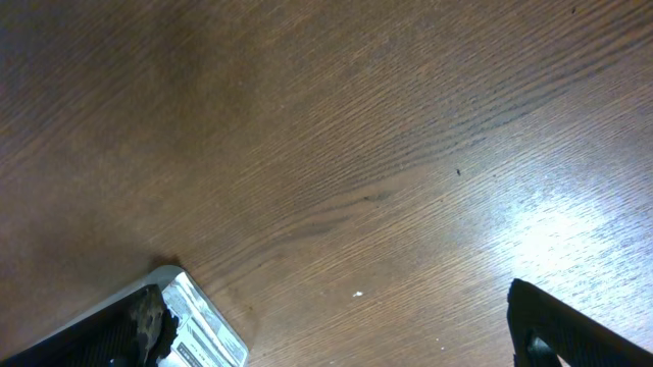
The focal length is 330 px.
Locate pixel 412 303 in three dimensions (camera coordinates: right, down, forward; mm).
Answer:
(73, 99, 270)

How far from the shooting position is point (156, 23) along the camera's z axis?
0.758ft

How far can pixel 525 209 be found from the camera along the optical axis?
24.3 centimetres

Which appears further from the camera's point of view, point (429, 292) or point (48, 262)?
point (48, 262)

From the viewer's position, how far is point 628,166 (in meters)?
0.230

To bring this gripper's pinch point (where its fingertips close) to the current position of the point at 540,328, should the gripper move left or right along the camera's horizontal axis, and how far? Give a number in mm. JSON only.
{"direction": "right", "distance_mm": 49}

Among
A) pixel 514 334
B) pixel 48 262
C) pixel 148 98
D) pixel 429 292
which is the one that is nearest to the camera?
pixel 514 334

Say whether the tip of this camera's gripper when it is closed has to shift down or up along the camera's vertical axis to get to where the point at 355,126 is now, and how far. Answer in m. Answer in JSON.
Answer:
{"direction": "up", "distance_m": 0.074}

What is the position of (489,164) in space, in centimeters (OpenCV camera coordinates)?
(11.9, -1.3, 23.7)

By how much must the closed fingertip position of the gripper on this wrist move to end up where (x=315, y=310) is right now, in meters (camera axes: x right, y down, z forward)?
(-0.006, 0.074, 0.184)

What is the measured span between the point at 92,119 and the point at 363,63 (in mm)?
210

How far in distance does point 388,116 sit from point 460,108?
0.163 ft

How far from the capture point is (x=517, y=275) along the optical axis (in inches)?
10.11

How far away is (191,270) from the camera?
0.279 m

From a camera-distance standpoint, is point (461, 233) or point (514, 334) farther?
point (461, 233)

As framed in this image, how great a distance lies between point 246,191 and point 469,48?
0.188 meters

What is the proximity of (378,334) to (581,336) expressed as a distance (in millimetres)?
238

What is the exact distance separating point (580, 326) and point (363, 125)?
0.185 m

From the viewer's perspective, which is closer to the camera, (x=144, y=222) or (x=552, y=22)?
(x=552, y=22)

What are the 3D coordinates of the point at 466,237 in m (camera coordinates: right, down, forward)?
(0.109, 0.042, 0.252)

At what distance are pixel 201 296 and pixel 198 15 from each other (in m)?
0.217

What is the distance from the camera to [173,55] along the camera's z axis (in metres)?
0.235

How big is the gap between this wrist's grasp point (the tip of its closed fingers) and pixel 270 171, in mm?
167

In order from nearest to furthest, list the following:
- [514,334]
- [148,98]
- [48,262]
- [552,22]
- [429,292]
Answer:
[514,334]
[552,22]
[148,98]
[429,292]
[48,262]

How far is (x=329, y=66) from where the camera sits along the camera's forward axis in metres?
0.229

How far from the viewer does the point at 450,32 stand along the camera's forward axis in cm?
21.7

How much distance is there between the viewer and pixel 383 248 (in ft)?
0.851
